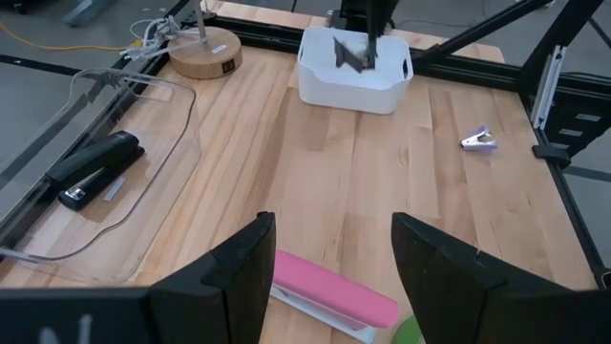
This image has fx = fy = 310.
Input: A person facing the same way as the camera: which side of the black stapler at (x=102, y=161) is the pink stapler at (x=319, y=291) on for them, left or right?
Output: Right
Input: Suppose you stand behind the camera facing the same way. Which shoulder, left or right, is the black stapler at (x=102, y=161) closer to?
Output: Left
